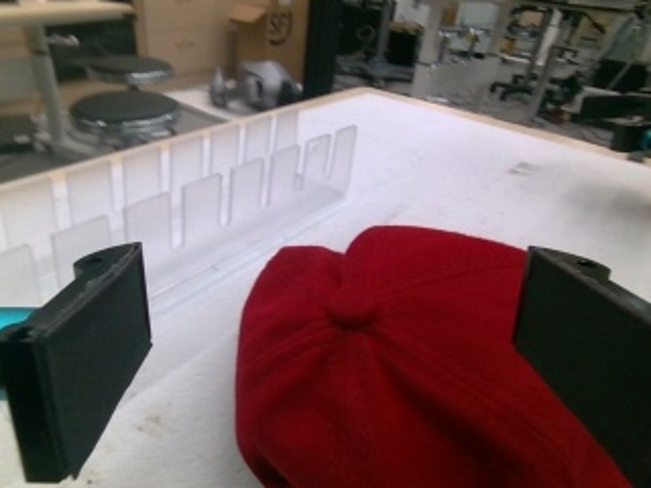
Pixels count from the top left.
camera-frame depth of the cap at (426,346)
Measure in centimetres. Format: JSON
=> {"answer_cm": 13.6}
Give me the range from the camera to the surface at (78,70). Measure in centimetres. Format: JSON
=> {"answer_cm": 236.8}
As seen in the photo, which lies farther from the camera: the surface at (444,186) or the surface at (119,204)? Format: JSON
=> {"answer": "surface at (444,186)"}
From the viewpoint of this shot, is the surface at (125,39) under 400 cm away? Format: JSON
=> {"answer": true}
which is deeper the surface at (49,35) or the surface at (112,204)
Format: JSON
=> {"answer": "surface at (49,35)"}
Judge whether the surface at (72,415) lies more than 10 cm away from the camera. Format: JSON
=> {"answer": false}
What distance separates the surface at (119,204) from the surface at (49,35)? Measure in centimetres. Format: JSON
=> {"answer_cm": 200.0}
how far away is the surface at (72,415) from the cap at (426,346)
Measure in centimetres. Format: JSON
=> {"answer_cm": 10.0}
